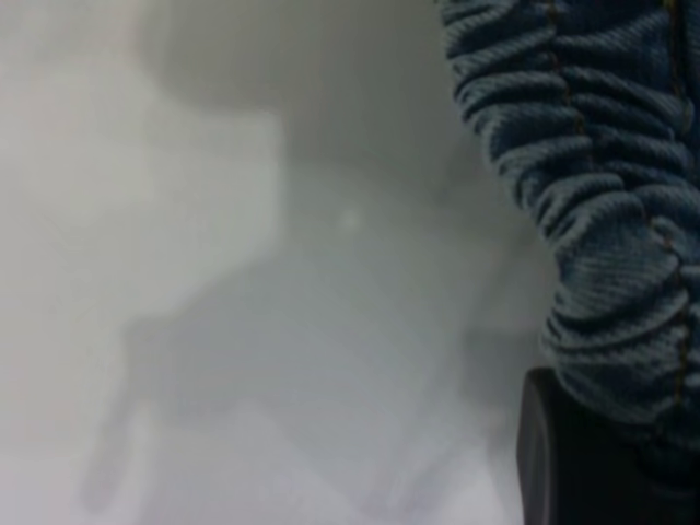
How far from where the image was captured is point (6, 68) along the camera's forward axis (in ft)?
0.574

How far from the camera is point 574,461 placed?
0.094 metres

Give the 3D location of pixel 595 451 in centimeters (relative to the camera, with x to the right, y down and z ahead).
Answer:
(3.5, 2.6, 9.8)

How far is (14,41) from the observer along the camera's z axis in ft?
0.571

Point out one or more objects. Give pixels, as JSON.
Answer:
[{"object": "ruched waistband", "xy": [590, 218]}]

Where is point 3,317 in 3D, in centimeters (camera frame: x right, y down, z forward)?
(-9.9, 1.3, 19.0)

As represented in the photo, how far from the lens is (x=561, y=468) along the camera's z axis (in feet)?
0.303

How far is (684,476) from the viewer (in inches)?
3.91

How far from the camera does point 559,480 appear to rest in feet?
0.294

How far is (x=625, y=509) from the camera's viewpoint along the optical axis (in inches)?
3.26

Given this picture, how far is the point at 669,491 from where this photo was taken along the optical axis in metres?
0.103
